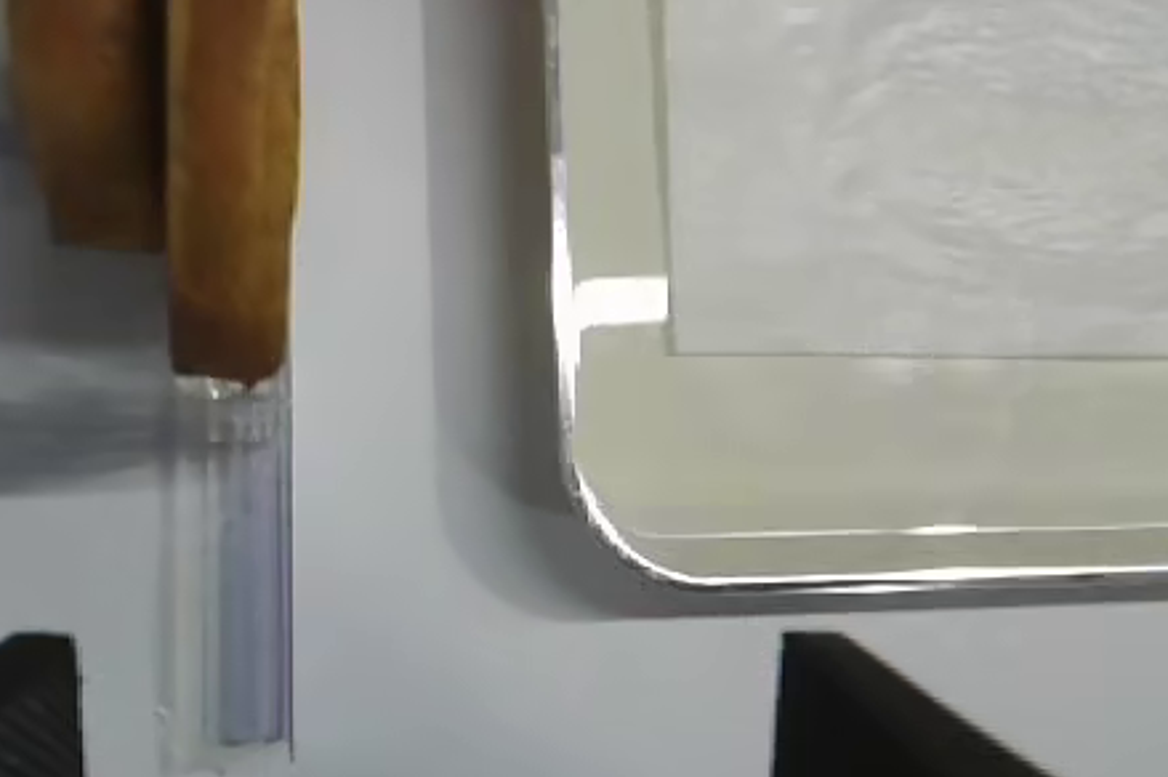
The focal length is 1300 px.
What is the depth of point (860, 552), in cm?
29.3
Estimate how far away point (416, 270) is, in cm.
28.3
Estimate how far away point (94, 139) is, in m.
0.191
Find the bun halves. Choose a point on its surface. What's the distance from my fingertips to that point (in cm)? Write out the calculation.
Where the fingertips would meet: pixel (436, 724), depth ≈ 12.1 cm
Bun halves: pixel (224, 86), depth ≈ 17.8 cm
Ahead = object depth - fingertip depth = 17.8 - 12.1 = 5.7 cm
Right of the fingertips ≈ -2.8 cm
Down from the fingertips ≈ -7.4 cm
Distance = sqrt(ahead^2 + right^2 + down^2) = sqrt(5.7^2 + (-2.8)^2 + (-7.4)^2) = 9.8 cm
